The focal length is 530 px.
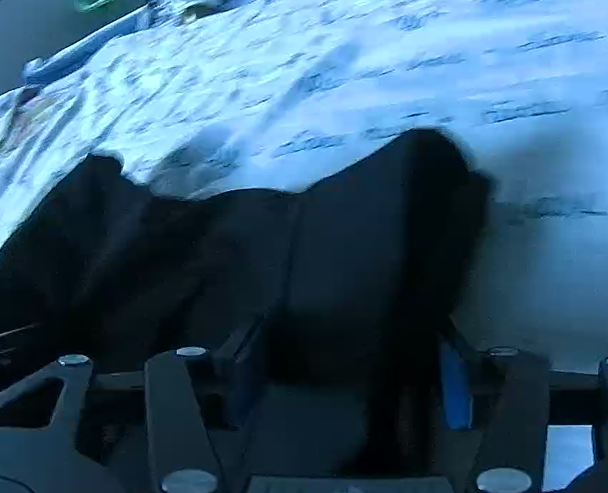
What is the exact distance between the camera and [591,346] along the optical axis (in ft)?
0.431

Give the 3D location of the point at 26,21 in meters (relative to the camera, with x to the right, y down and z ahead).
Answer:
(-1.396, -1.069, 2.216)

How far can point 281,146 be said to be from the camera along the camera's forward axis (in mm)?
309

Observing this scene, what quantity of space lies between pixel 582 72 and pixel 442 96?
7.4 cm

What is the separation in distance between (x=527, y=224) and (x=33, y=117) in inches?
45.62

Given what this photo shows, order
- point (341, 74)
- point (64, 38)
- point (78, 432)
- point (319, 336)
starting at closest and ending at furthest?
1. point (78, 432)
2. point (319, 336)
3. point (341, 74)
4. point (64, 38)

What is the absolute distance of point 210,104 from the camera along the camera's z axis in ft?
1.416

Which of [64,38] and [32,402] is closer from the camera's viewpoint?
[32,402]

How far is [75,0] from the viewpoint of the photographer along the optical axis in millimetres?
2267

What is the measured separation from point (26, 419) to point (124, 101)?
59.4 cm

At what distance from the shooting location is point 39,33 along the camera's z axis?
2.263 meters

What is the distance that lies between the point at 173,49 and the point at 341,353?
65.2 centimetres

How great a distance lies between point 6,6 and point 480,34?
8.673 ft

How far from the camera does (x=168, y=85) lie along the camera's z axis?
0.553 meters

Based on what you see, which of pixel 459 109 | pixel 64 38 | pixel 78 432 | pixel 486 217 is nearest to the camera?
pixel 78 432

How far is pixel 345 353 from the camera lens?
0.457ft

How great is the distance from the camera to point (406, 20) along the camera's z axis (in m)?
0.354

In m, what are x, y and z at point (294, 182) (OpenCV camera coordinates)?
(-0.005, -0.032, 0.271)

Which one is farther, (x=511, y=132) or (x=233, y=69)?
(x=233, y=69)

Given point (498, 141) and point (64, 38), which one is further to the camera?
point (64, 38)

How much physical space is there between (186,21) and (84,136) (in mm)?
409

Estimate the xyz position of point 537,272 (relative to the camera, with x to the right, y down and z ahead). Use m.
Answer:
(0.074, 0.009, 0.158)

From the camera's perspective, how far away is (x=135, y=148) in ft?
1.474
